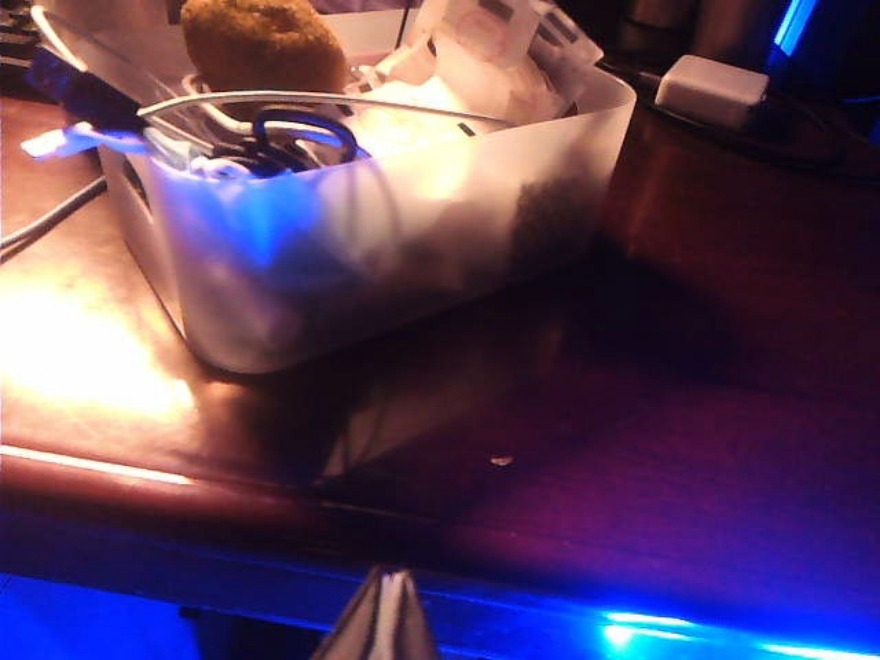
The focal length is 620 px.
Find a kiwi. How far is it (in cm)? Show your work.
Location: (264, 41)
Edges: (186, 46), (341, 46)
Apparent size = 341 - 186 = 155 px
Actual size ≈ 6.3 cm
Distance from the camera = focal length × actual size / apparent size = 620 × 6.3 / 155 = 25.2 cm
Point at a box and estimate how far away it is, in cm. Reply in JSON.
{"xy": [413, 233], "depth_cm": 24.5}
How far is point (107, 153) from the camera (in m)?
0.265
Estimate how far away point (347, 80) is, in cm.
29.1
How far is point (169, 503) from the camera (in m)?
0.198
